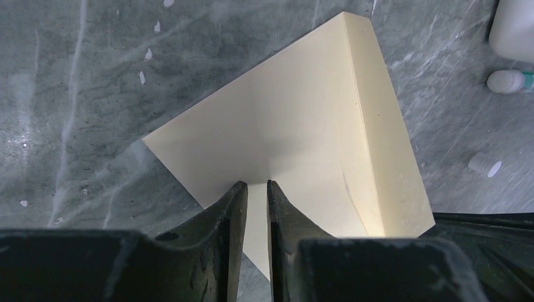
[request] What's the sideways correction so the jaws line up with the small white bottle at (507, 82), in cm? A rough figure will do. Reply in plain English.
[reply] The left-right offset of the small white bottle at (507, 82) with respect to the end effector is 20 centimetres right.
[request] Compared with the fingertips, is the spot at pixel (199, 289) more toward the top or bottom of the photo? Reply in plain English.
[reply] The spot at pixel (199, 289) is closer to the bottom edge than the fingertips.
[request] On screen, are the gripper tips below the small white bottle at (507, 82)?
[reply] Yes.
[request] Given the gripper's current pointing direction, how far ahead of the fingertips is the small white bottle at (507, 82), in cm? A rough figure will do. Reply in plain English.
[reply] Moving straight along its axis, the tool tip reaches the level of the small white bottle at (507, 82) after 10 centimetres.
